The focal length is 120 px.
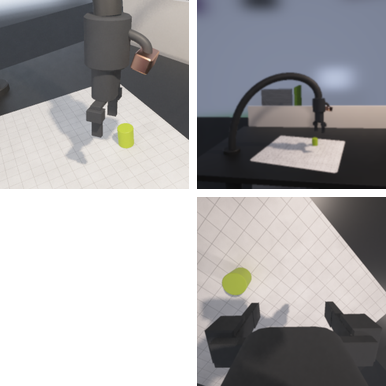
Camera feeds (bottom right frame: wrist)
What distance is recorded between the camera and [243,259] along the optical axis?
18.9 cm

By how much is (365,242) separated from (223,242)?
23.3 cm

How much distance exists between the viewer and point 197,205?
15.5 centimetres

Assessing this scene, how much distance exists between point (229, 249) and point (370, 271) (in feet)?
0.828

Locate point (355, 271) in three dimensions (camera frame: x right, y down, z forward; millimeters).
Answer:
(121, -38, 225)

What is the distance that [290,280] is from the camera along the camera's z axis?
0.699 feet

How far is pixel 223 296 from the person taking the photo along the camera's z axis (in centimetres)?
20.7

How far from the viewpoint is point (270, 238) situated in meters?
0.183

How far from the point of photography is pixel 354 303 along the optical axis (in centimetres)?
25.2

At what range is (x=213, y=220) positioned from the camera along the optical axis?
0.537ft

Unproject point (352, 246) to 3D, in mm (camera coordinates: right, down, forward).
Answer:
(107, -78, 207)

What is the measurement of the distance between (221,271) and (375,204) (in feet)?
0.881

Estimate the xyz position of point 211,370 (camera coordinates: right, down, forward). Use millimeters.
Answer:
(-173, 171, 264)

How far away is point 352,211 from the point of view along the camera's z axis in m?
0.186

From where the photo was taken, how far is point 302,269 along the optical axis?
0.209m
